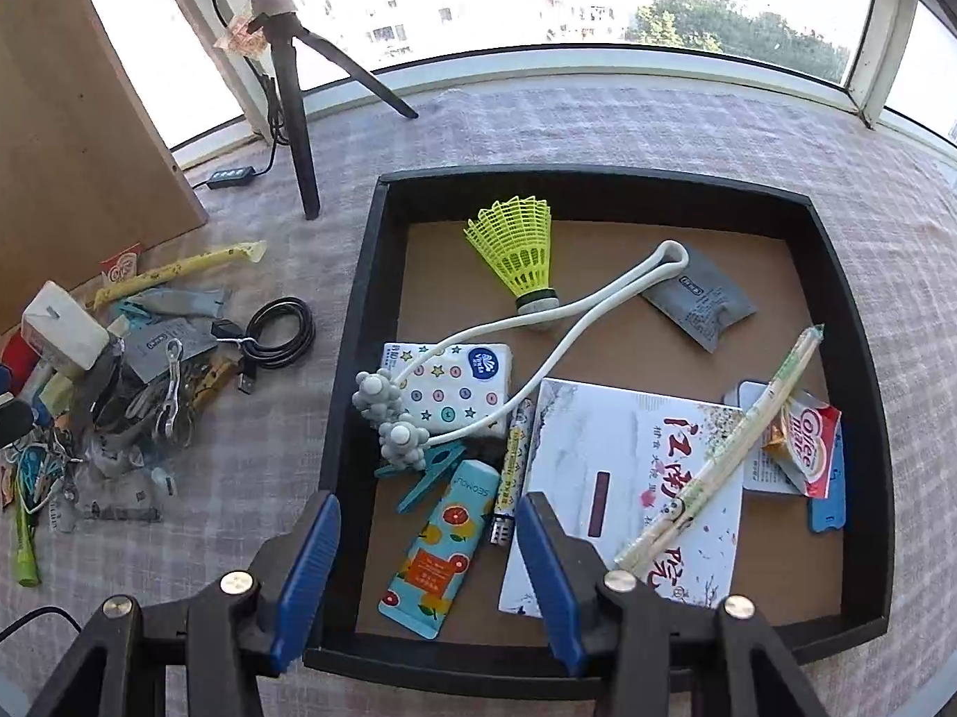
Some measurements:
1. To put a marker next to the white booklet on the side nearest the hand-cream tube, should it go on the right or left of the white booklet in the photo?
left
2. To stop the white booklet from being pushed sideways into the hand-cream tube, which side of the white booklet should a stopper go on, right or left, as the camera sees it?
left
